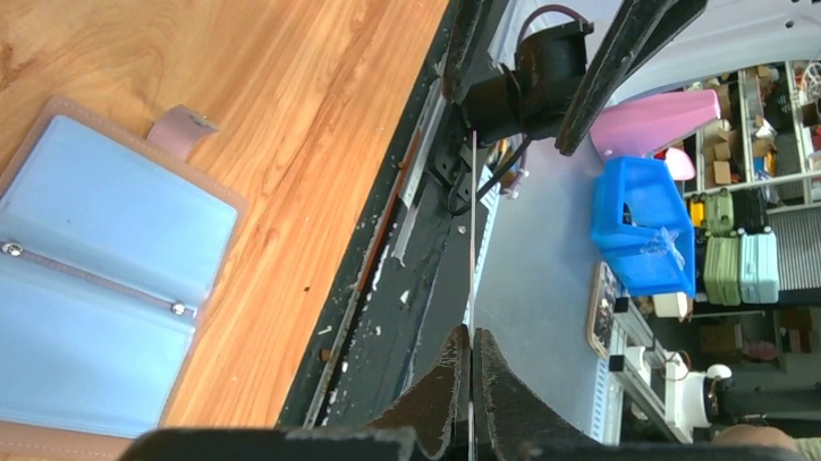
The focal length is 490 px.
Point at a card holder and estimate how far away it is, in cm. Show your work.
Pixel: (111, 221)
Endpoints: (92, 459), (122, 129)
Apparent size = √((122 - 92)² + (459 - 129)²) = 331 px
Actual size ≈ 16.5 cm
Distance from the camera = focal length × actual size / apparent size = 490 × 16.5 / 331 = 24.4 cm
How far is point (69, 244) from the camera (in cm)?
22.6
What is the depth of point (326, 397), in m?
0.348
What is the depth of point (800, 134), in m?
4.231
